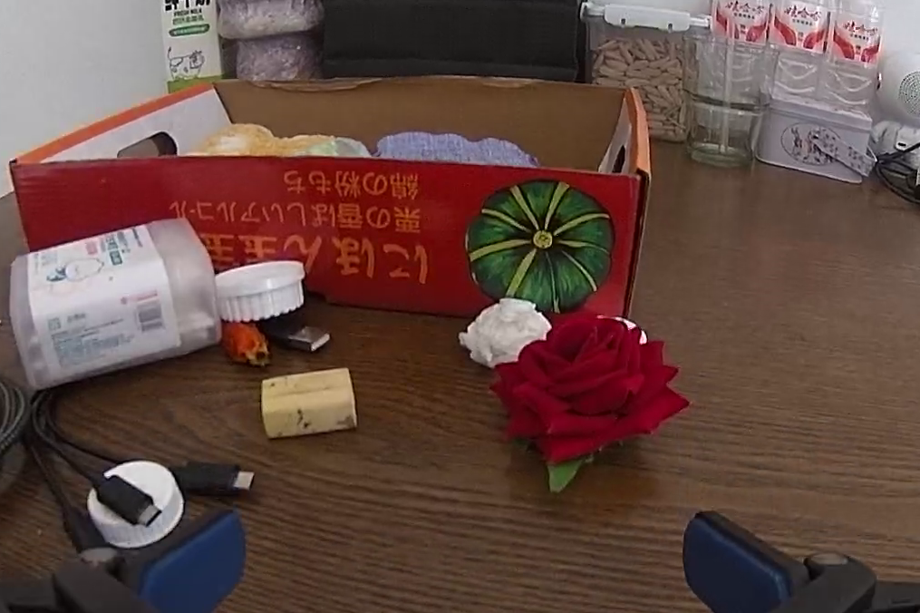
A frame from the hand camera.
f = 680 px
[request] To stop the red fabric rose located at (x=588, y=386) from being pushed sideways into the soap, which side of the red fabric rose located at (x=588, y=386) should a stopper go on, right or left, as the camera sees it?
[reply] Left
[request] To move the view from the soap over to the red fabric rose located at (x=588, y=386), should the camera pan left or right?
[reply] Right
